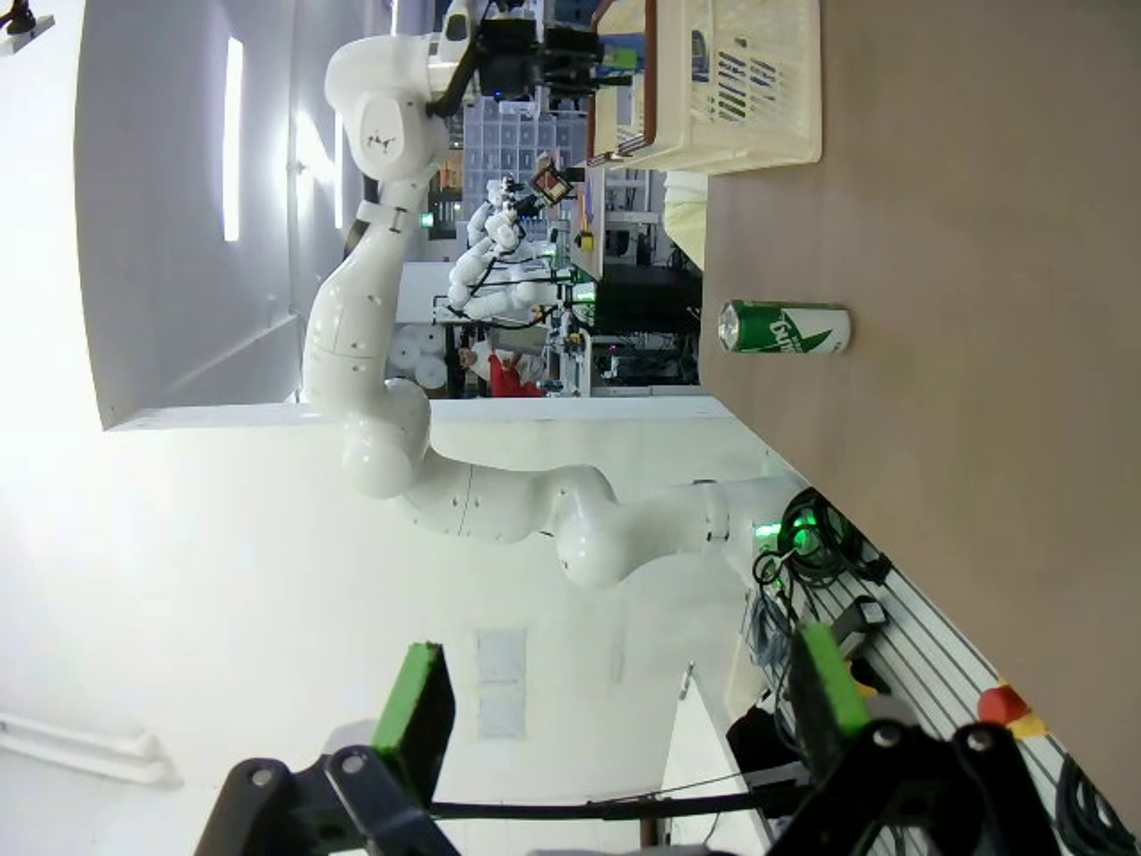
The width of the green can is forty-eight millimetres.
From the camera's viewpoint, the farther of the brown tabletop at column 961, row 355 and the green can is the green can.
